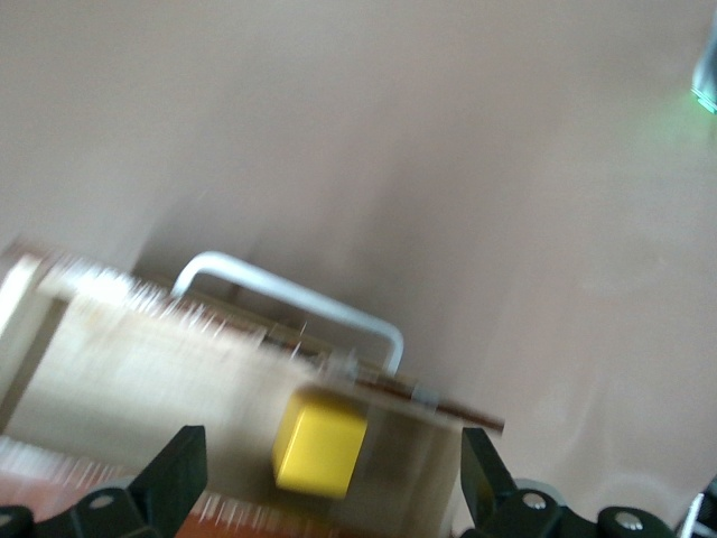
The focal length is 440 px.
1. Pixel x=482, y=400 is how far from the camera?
20.7 inches
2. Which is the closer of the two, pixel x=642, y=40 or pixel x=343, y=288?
pixel x=343, y=288
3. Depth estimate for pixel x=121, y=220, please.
16.2 inches
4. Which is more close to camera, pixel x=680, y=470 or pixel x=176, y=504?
pixel x=176, y=504
